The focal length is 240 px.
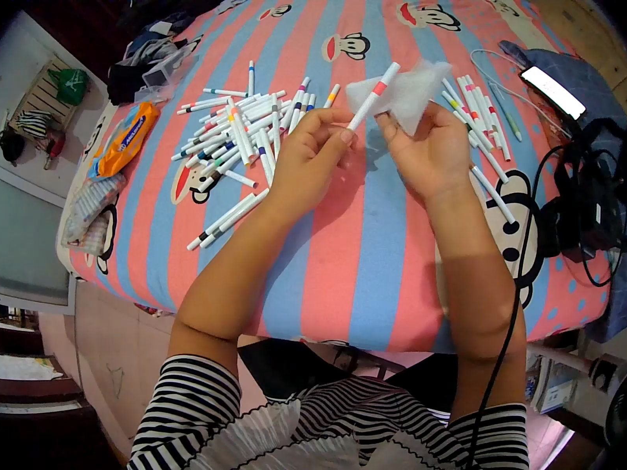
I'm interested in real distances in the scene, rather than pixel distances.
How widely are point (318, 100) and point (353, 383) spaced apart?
0.51 meters

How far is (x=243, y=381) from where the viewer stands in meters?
0.47

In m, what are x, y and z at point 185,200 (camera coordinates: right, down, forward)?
(-0.206, -0.055, 0.349)

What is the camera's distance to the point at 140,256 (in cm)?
34.5

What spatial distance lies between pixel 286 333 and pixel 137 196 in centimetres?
37.8

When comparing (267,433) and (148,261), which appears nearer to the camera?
(267,433)

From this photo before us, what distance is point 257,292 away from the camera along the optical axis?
0.28 meters

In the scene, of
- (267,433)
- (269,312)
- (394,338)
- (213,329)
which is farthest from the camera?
(269,312)

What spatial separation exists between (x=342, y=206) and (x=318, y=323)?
0.491ft

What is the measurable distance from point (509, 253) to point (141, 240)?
0.57 m

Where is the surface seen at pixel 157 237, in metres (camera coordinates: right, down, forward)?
(-0.261, 0.005, 0.344)

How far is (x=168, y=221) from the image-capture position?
1.137ft

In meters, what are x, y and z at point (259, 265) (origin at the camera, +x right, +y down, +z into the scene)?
(-0.059, 0.033, 0.257)

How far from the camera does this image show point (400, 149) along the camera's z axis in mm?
231

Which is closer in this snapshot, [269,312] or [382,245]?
[382,245]

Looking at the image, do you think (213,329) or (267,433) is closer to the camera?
(267,433)

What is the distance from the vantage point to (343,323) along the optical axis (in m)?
0.28

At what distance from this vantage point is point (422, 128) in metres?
0.22

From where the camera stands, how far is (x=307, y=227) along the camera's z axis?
306 mm

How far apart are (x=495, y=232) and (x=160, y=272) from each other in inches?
19.65

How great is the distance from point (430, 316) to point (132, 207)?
20.78 inches

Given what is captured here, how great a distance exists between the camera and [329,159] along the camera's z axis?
22.4 centimetres

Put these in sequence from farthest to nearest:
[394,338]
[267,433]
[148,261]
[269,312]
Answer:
[148,261], [269,312], [394,338], [267,433]
